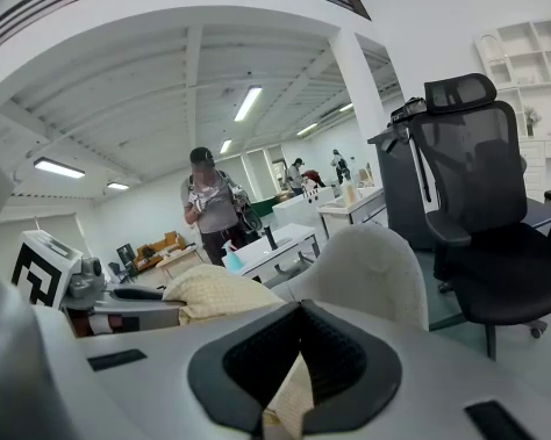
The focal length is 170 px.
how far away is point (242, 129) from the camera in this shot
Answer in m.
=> I'd estimate 4.366 meters.
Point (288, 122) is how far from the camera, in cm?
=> I'd say 468.0 centimeters.
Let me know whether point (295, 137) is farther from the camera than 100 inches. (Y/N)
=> Y.
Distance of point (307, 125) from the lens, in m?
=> About 4.744 meters.
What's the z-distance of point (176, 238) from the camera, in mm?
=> Point (176, 238) sits about 5378 millimeters away.
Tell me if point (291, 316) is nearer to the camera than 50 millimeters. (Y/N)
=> N.
